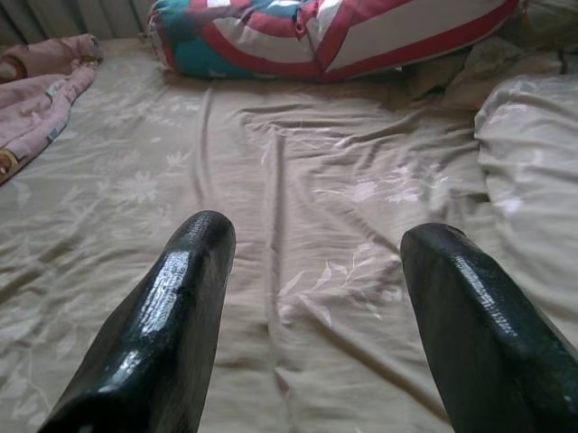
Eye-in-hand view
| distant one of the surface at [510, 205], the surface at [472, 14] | The surface at [472, 14]. |
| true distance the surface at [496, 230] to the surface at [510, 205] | 0.118 metres. |
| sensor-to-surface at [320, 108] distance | 0.822 metres. |
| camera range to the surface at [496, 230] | 0.514 metres. |
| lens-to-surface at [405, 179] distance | 0.619 metres. |
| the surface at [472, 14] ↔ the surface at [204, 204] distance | 0.611 metres. |
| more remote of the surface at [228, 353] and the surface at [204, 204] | The surface at [204, 204]. |
